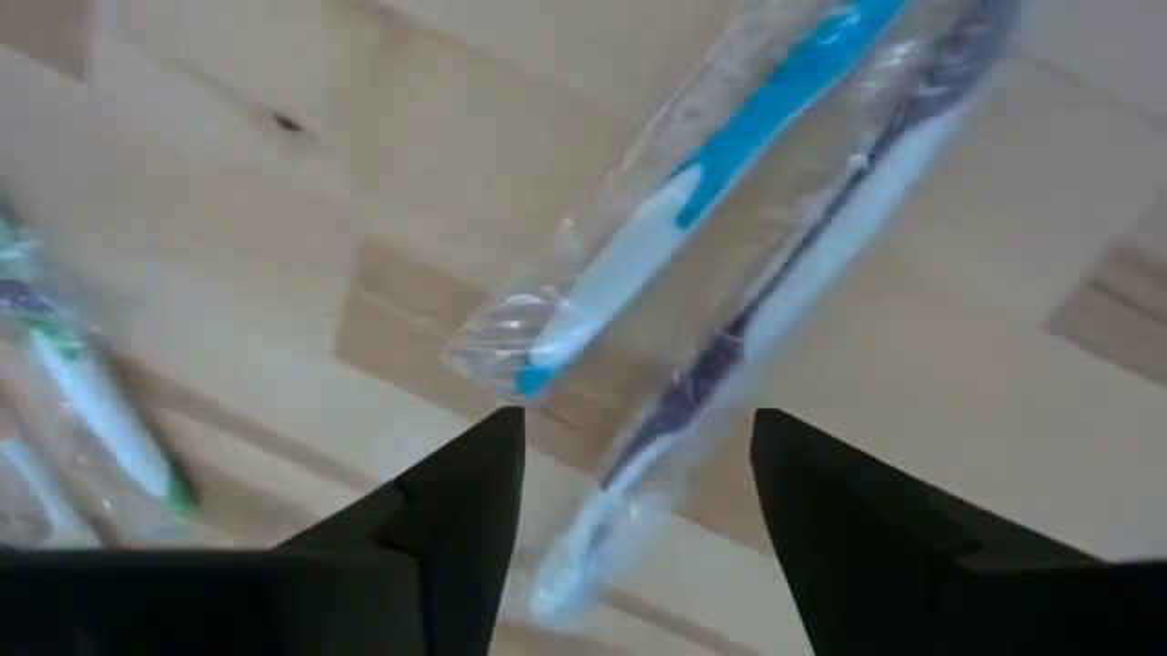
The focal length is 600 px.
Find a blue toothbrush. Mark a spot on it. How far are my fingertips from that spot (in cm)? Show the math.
Where the fingertips would meet: pixel (641, 431), depth ~ 10.9 cm
Blue toothbrush: pixel (828, 53), depth ~ 11.5 cm
Ahead = object depth - fingertip depth = 11.5 - 10.9 = 0.6 cm
Right of the fingertips ~ 3.7 cm
Down from the fingertips ~ -7.2 cm
Total distance = sqrt(ahead**2 + right**2 + down**2) = sqrt(0.6**2 + 3.7**2 + (-7.2)**2) = 8.1 cm
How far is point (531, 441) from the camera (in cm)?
16.6
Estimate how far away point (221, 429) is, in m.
0.18
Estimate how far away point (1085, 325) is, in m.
0.13
